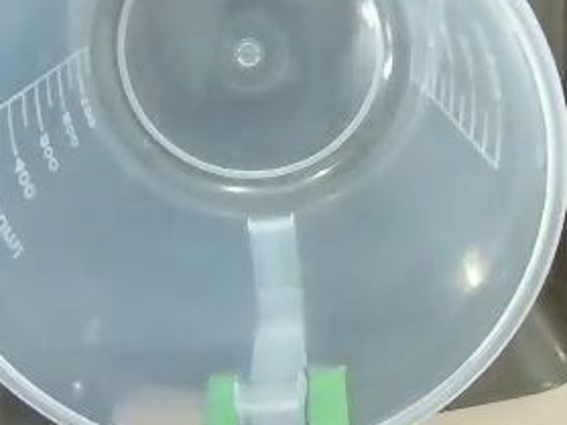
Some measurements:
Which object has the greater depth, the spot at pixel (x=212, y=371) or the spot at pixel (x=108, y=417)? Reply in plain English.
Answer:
The farther one is the spot at pixel (x=212, y=371).
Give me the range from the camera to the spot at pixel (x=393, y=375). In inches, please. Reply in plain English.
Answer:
Around 4.7 inches.
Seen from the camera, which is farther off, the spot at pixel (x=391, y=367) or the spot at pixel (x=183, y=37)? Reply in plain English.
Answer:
The spot at pixel (x=183, y=37) sits farther back.
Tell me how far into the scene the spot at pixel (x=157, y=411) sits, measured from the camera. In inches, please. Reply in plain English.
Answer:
4.8 inches.
